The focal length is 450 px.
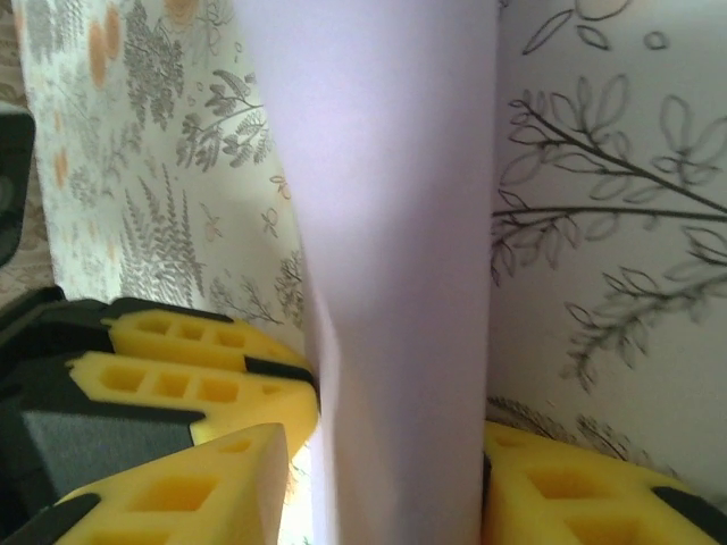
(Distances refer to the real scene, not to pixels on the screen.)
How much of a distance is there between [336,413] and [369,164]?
0.06m

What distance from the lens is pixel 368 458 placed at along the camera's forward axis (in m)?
0.09

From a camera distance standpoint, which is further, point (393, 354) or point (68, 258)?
point (68, 258)

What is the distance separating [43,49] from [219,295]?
1.313ft

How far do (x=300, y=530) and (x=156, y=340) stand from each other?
9.0 centimetres

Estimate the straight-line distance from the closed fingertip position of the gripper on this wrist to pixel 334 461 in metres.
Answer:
0.03

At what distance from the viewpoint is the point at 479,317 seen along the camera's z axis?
0.08 meters

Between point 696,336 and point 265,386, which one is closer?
point 696,336

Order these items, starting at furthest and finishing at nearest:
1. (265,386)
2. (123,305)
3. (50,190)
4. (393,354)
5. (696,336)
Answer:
1. (50,190)
2. (123,305)
3. (265,386)
4. (393,354)
5. (696,336)

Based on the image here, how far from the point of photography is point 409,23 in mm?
79

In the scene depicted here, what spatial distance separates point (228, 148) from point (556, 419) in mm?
140

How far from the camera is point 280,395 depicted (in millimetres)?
118

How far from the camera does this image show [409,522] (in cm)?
8.0

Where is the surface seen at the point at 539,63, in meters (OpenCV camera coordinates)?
(0.030, -0.036, 0.076)

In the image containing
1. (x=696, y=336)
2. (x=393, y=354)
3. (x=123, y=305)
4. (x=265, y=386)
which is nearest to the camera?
(x=696, y=336)

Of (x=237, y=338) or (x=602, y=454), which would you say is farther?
(x=237, y=338)

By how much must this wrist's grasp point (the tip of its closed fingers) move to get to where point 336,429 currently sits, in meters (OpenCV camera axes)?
(-0.009, 0.004, 0.018)

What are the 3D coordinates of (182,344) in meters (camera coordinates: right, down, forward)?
(-0.056, 0.022, 0.133)

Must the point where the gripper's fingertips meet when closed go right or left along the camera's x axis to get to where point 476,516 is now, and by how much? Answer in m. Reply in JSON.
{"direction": "right", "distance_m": 0.019}

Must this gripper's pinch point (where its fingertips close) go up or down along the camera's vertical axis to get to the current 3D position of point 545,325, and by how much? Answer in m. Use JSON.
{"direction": "up", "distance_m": 0.026}

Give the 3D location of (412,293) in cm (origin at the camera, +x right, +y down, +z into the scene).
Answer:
(0.9, 0.4, 8.4)

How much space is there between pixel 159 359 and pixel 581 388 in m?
0.11

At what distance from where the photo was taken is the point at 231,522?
5.9 centimetres

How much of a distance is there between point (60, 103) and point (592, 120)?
46.2cm

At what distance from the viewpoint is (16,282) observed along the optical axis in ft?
1.87

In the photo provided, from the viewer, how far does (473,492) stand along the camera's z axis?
8.2 centimetres

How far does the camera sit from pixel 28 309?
0.15 metres
